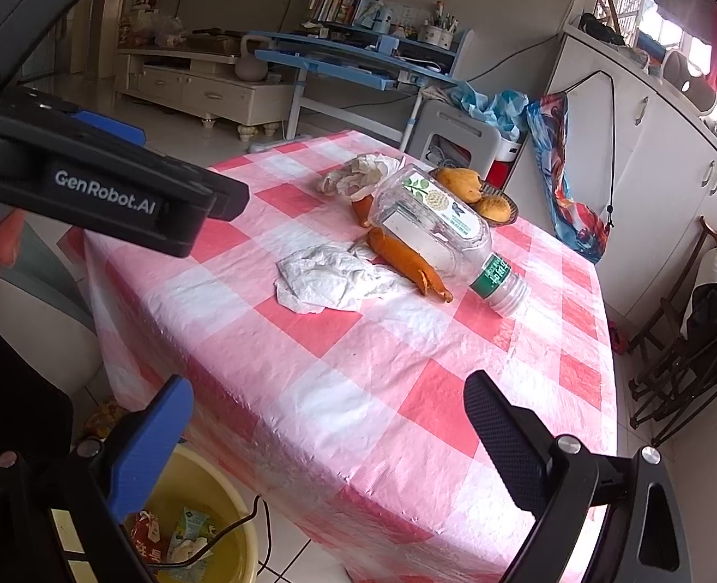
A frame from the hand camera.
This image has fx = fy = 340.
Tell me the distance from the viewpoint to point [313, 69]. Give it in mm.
~976 millimetres.
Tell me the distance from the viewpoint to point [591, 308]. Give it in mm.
~361 millimetres.
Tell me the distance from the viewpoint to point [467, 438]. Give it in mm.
~187 millimetres.
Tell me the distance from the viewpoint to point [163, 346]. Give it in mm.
~193 millimetres.
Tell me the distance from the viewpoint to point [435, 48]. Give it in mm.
~1101 millimetres.
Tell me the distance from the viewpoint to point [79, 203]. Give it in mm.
~56 millimetres.
